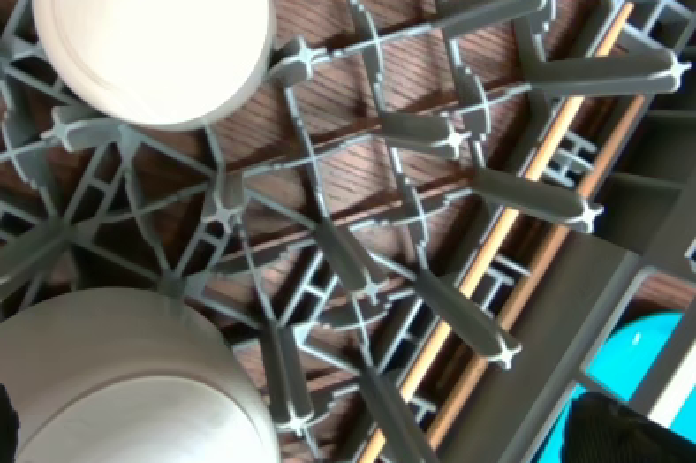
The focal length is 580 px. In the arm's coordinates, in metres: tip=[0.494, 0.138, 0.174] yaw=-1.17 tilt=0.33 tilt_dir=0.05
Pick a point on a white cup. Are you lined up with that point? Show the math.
White cup: at (152, 7)
Spot straight below the gripper: (246, 233)
Error right in the image ≈ -0.027 m
Error up in the image ≈ 0.075 m
Image right, in the arm's axes = (cos(yaw), sin(yaw)) = (cos(-1.17), sin(-1.17)) = (0.390, -0.921)
Image up, in the arm's axes = (-sin(yaw), cos(yaw)) = (0.921, 0.390)
Move = error right * image right + error up * image up = -0.027 * (0.390, -0.921) + 0.075 * (0.921, 0.390) = (0.059, 0.054) m
New position = tip + move = (0.494, 0.138) + (0.059, 0.054) = (0.553, 0.192) m
Length of the move = sqrt(0.059^2 + 0.054^2) = 0.080 m
Lined up (within 0.02 m)? 0.080 >= 0.02, so no
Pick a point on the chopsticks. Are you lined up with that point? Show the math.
Chopsticks: at (490, 248)
Spot straight below the gripper: (246, 233)
Error right in the image ≈ 0.108 m
Error up in the image ≈ -0.006 m
Image right, in the arm's axes = (cos(yaw), sin(yaw)) = (cos(-1.17), sin(-1.17)) = (0.390, -0.921)
Image up, in the arm's axes = (-sin(yaw), cos(yaw)) = (0.921, 0.390)
Move = error right * image right + error up * image up = 0.108 * (0.390, -0.921) + (-0.006) * (0.921, 0.390) = (0.037, -0.102) m
New position = tip + move = (0.494, 0.138) + (0.037, -0.102) = (0.531, 0.036) m
Length of the move = sqrt(0.037^2 + (-0.102)^2) = 0.109 m
Lined up (within 0.02 m)? 0.109 >= 0.02, so no
